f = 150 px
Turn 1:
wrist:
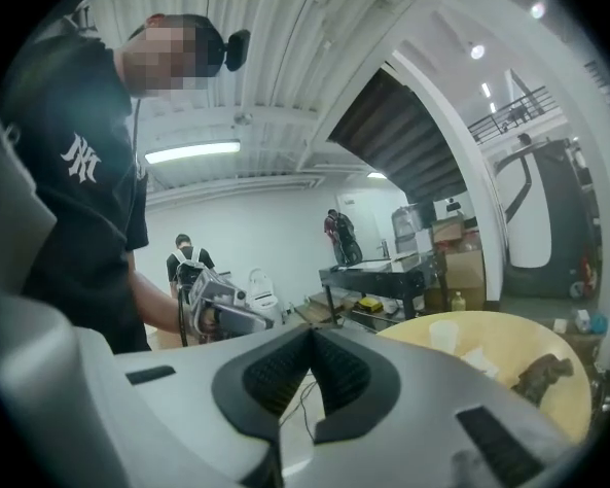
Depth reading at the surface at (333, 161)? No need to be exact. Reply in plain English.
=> The distance between the lens and the surface at (333, 161) is 2.9 m.
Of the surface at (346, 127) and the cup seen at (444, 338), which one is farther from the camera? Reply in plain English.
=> As for the cup seen at (444, 338) and the surface at (346, 127), the farther away is the surface at (346, 127).
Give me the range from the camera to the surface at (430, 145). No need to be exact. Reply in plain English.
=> Seen from the camera, the surface at (430, 145) lies at a depth of 1.6 m.
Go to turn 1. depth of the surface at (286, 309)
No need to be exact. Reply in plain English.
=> The surface at (286, 309) appears at a camera distance of 2.8 m.
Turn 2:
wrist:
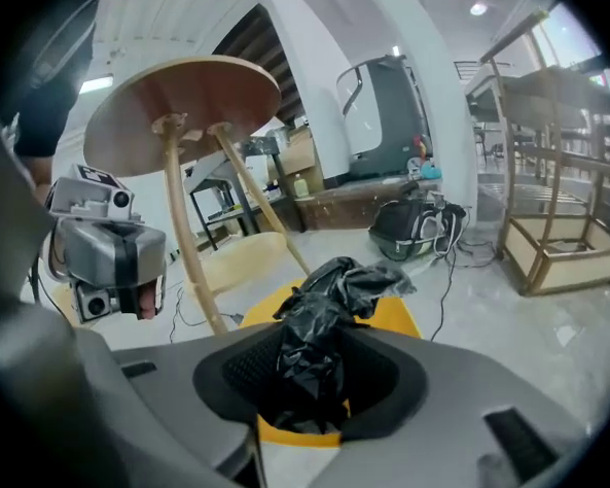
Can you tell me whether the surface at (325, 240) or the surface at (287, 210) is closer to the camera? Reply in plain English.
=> Checking the surface at (325, 240) against the surface at (287, 210), the one with less depth is the surface at (325, 240).
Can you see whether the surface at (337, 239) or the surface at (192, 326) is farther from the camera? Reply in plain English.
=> Ranking the surface at (337, 239) and the surface at (192, 326) by depth, the farther comes out as the surface at (337, 239).
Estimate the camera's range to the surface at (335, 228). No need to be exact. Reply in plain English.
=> The picture puts the surface at (335, 228) at a depth of 1.2 m.
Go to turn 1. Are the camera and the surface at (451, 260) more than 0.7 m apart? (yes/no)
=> yes
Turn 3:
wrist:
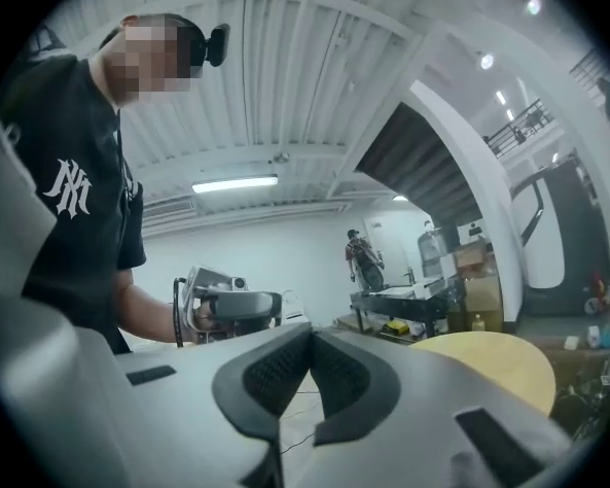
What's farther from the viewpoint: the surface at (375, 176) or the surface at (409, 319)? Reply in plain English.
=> Of the pair the surface at (375, 176) and the surface at (409, 319), the one farther out is the surface at (375, 176).
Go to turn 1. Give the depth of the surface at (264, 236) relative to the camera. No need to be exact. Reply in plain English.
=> The surface at (264, 236) appears at a camera distance of 2.9 m.
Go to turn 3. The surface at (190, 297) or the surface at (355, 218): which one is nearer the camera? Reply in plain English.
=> The nearer to the camera, of the surface at (190, 297) and the surface at (355, 218), is the surface at (190, 297).
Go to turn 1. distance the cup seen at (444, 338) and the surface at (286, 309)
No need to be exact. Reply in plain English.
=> The cup seen at (444, 338) and the surface at (286, 309) sit about 2.8 m from each other.
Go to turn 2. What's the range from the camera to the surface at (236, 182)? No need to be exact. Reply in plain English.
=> The surface at (236, 182) appears at a camera distance of 0.9 m.
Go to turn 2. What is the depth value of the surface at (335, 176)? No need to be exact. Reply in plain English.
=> Seen from the camera, the surface at (335, 176) lies at a depth of 1.3 m.
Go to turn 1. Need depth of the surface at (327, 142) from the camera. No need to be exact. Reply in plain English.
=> As far as I can tell, the surface at (327, 142) is 2.1 m from the camera.
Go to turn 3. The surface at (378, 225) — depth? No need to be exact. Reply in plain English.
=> The range from the camera to the surface at (378, 225) is 3.9 m.
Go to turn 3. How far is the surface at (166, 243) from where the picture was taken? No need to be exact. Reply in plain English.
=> The range from the camera to the surface at (166, 243) is 2.7 m.
